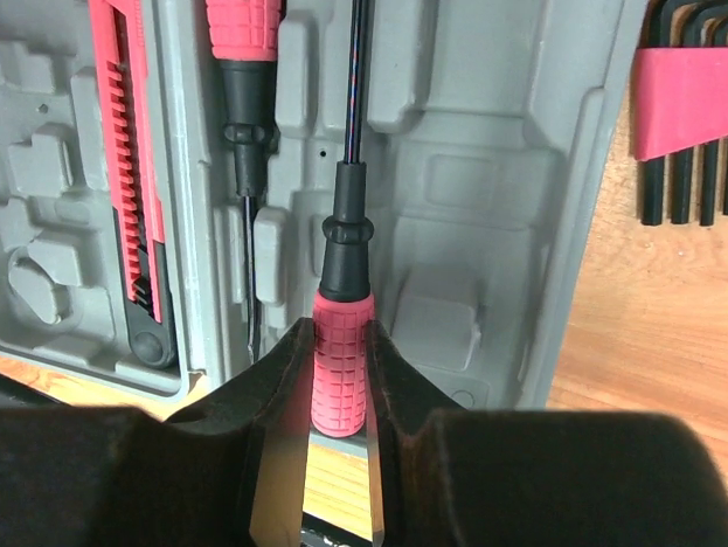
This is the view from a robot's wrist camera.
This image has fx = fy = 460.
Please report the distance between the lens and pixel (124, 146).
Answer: approx. 16.4 centimetres
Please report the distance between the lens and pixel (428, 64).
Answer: approx. 12.7 centimetres
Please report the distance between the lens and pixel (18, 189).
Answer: approx. 19.1 centimetres
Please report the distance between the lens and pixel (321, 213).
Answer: approx. 15.3 centimetres
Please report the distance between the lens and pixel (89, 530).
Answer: approx. 3.0 centimetres
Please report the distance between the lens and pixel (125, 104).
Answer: approx. 15.9 centimetres
